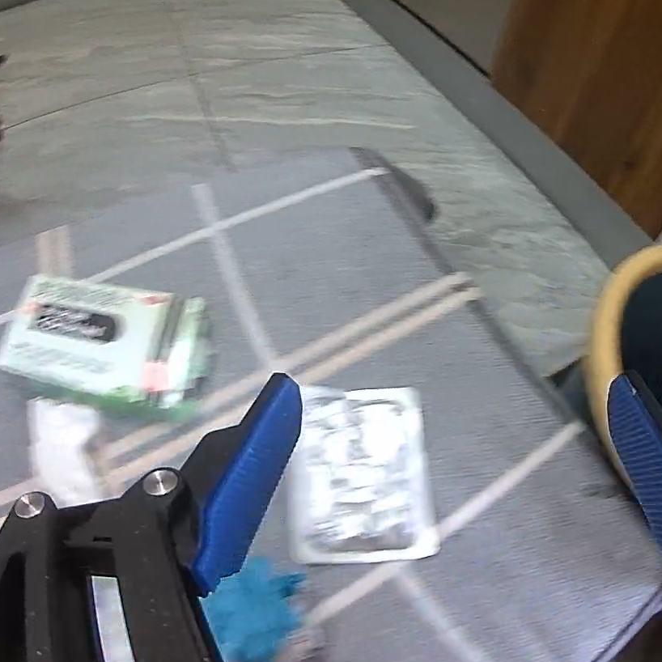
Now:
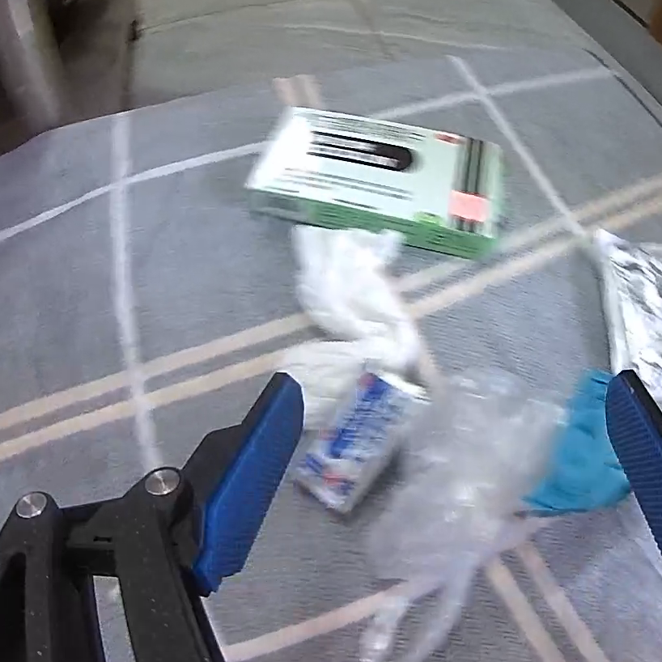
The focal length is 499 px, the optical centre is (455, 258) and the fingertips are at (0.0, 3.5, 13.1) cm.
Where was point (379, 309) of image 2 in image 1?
[81, 484]
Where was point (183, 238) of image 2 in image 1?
out of view
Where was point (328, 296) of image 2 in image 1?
[43, 471]
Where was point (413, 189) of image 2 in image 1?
[114, 360]
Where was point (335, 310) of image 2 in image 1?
[50, 483]
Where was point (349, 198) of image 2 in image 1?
[60, 374]
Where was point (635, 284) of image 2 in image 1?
[324, 445]
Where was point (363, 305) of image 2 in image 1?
[69, 480]
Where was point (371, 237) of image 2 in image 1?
[78, 413]
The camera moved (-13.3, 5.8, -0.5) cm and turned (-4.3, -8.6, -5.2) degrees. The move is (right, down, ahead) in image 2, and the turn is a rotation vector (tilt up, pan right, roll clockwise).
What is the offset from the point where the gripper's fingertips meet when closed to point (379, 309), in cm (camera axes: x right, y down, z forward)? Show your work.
Same point in image 1: (81, 484)
Lens distortion: too large to triangulate
Estimated depth ≈ 21.3 cm
Right of the camera = (x − centre x) × depth ÷ focal length = (379 − 455) × 21.3 ÷ 499 = -3.2 cm
Down from the camera = (y − centre y) × depth ÷ focal length = (309 − 258) × 21.3 ÷ 499 = 2.2 cm
From the fingertips = (right, down, depth) − fingertips = (-3.2, 2.2, 21.3) − (0.0, 3.5, 13.1) = (-3.2, -1.3, 8.2) cm
Between the fingers? no
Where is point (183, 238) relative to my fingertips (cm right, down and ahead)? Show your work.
Same point in image 1: out of view, so can't triangulate
Estimated depth ≈ 22.8 cm
Right of the camera ≈ -13.9 cm
Down from the camera ≈ -1.0 cm
From the fingertips = (right, down, depth) − fingertips = (-13.9, -1.0, 22.8) − (0.0, 3.5, 13.1) = (-13.9, -4.5, 9.7) cm
Between the fingers? no
